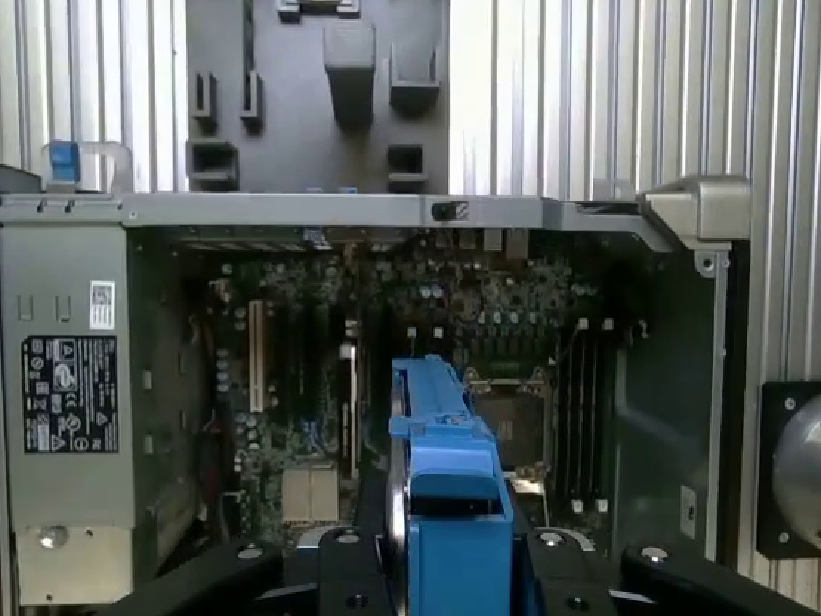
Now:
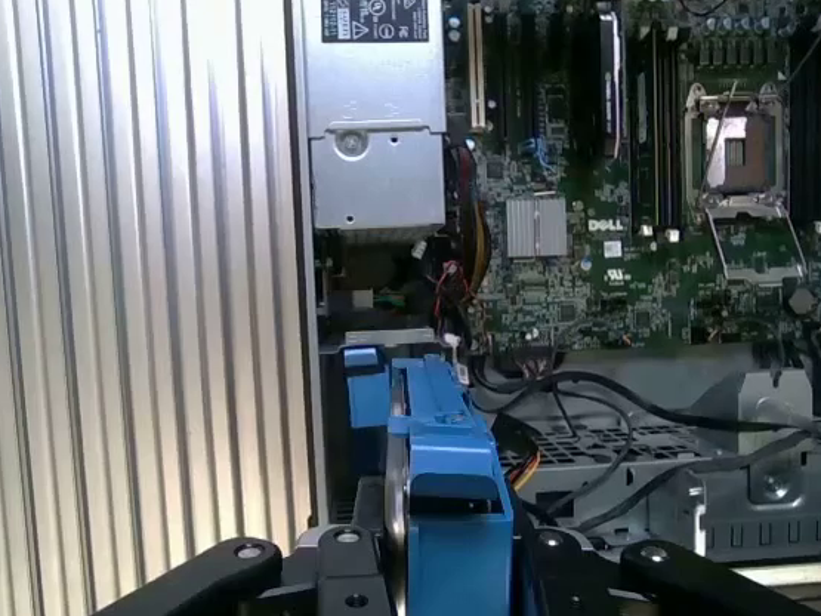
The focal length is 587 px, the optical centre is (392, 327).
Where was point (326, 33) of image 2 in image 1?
[27, 445]
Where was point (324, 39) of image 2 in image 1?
[26, 450]
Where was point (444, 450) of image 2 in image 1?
moved
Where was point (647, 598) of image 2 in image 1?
on the gripper
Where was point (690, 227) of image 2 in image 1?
hidden
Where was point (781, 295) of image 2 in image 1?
hidden
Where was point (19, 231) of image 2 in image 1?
out of view
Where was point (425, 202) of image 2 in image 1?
[116, 584]
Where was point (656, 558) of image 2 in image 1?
on the gripper
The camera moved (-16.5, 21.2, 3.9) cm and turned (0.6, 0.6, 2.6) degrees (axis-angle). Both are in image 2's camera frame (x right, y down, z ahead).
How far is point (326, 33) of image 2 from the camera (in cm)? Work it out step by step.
Same point in image 1: (27, 445)
Lens distortion: small
With the camera's turn undone = (27, 445) rotated by (-0.6, -0.6, -2.6) degrees = (23, 469)
Parallax in y = 469 - 33 = 436 px
Pixels from centre = 469 - 327 = 142 px
Depth = (focal length * move down - pixels from centre * move ahead) / parallax = (587 * 21.2 - 142 * 3.9) / 436 = (12444.4 - 553.8) / 436 = 11890.6 / 436 = 27.3 cm
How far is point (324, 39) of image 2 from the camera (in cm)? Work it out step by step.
Same point in image 1: (26, 450)
Lens distortion: small
With the camera's turn undone = (26, 450) rotated by (-0.6, -0.6, -2.6) degrees = (23, 474)
Parallax in y = 474 - 39 = 435 px
Pixels from centre = 474 - 327 = 147 px
Depth = (focal length * move down - pixels from centre * move ahead) / parallax = (587 * 21.2 - 147 * 3.9) / 435 = (12444.4 - 573.3) / 435 = 11871.1 / 435 = 27.3 cm
